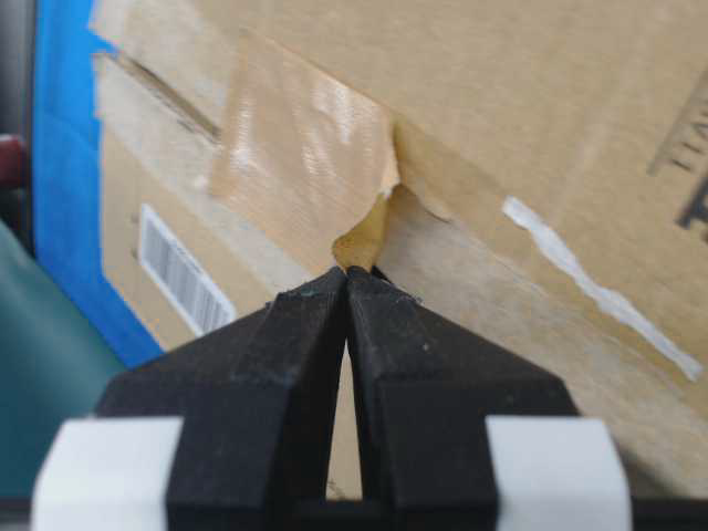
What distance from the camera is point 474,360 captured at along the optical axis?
82 millimetres

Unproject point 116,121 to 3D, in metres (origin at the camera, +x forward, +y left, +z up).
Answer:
(0.236, 0.075, 0.047)

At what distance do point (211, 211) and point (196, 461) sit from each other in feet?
0.484

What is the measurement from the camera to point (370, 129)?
145mm

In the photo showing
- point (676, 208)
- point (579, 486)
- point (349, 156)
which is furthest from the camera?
point (349, 156)

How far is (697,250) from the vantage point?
95mm

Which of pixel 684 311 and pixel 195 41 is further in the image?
pixel 195 41

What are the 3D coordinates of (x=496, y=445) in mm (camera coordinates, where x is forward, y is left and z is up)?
(65, -14, -17)

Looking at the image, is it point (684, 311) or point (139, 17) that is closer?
point (684, 311)

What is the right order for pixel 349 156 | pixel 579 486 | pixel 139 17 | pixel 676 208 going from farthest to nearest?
pixel 139 17, pixel 349 156, pixel 676 208, pixel 579 486

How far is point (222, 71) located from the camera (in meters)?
0.183

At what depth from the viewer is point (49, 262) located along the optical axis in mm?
600

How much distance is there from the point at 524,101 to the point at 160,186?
5.59 inches

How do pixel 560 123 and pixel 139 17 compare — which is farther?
pixel 139 17

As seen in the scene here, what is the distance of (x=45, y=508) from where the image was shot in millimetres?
59

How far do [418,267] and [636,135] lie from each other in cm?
5.2

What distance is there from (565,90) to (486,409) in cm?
5.8

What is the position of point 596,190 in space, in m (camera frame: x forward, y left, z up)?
(0.105, -0.038, 0.010)

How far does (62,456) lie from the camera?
0.062 m

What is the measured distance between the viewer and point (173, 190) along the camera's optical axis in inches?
8.62

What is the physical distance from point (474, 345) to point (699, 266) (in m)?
0.034

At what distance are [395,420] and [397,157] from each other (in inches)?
3.08

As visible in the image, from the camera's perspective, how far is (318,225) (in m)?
0.169
